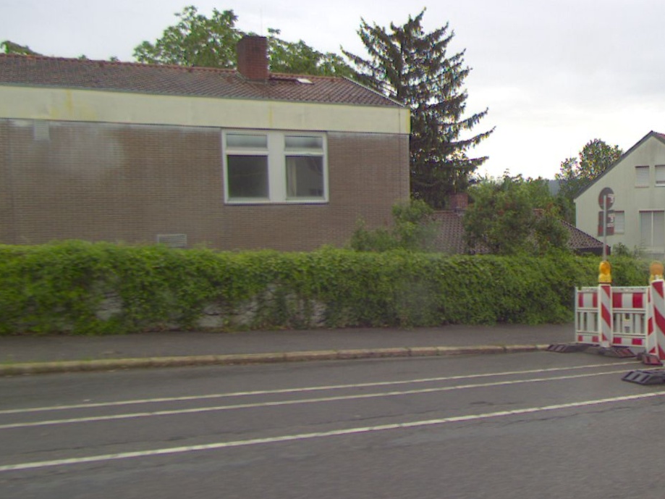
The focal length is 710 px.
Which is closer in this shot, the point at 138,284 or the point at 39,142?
the point at 138,284

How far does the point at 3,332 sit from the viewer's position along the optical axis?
432 inches

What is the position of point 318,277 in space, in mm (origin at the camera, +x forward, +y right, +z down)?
(13020, -220, 493)

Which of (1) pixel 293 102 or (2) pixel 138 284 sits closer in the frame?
(2) pixel 138 284

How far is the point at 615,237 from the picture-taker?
4165 cm

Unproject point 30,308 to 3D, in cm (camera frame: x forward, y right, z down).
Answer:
(1144, -443, 86)

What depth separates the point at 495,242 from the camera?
51.1 ft

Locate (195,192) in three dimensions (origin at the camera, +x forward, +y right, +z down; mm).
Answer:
(21494, -3874, -1566)

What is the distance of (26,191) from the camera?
1999 cm

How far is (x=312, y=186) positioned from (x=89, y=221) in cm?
815

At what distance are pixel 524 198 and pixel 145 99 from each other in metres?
11.3

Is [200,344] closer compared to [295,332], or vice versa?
[200,344]

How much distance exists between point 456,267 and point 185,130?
1037 cm

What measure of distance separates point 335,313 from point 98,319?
395 cm

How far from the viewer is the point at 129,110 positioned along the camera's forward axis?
68.1 ft

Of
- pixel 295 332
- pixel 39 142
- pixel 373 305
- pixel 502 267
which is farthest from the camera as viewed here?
pixel 39 142

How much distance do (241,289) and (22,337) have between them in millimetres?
3333

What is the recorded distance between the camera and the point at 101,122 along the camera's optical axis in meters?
20.5

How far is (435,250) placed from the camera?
558 inches

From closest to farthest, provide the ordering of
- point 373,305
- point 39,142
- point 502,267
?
point 373,305 → point 502,267 → point 39,142

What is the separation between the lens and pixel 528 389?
798 cm

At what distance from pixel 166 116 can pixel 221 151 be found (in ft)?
5.63

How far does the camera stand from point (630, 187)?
43.2 meters
